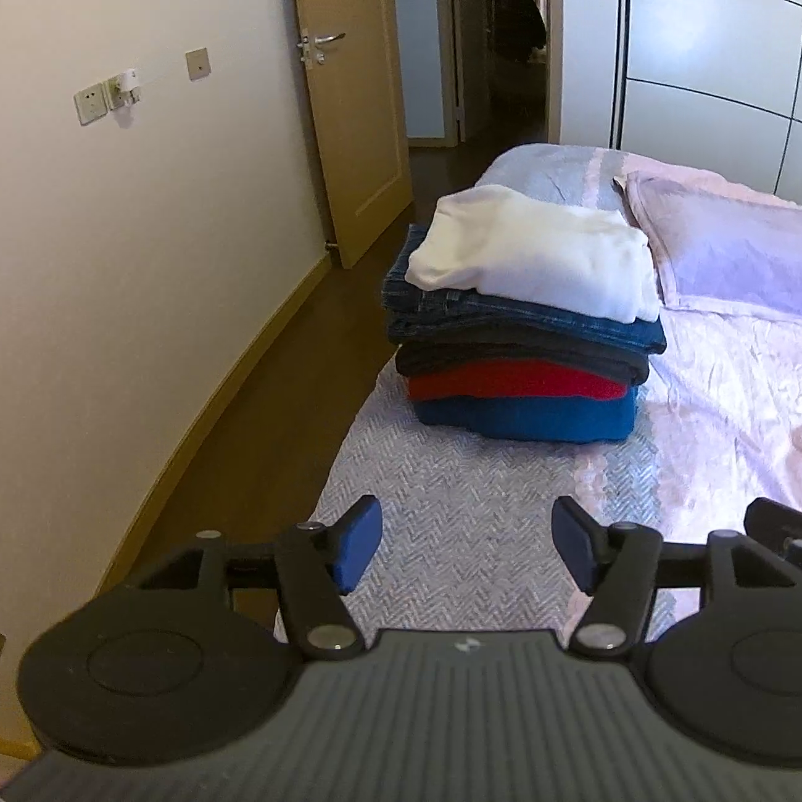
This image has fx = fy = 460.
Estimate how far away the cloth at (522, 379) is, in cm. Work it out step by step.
Real size: about 22.9 cm
Edges: (408, 380), (608, 379)
Size in the image = sqrt((608 - 408)^2 + (380 - 379)^2) = 200 px
Depth = focal length * real size / size in the image = 460 * 22.9 / 200 = 52.7 cm
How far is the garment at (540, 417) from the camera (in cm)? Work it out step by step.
Real size: about 25.2 cm
Edges: (425, 424), (635, 413)
Size in the image = sqrt((635 - 425)^2 + (424 - 413)^2) = 210 px
Depth = focal length * real size / size in the image = 460 * 25.2 / 210 = 55.2 cm
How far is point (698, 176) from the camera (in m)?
1.118
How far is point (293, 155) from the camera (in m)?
1.409
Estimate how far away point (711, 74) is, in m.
1.490
